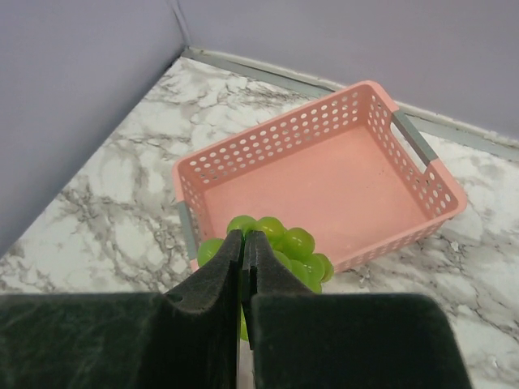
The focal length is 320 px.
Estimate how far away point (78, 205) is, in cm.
54.3
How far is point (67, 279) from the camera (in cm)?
48.1
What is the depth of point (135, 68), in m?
0.625
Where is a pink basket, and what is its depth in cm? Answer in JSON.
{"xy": [328, 168], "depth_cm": 46.3}
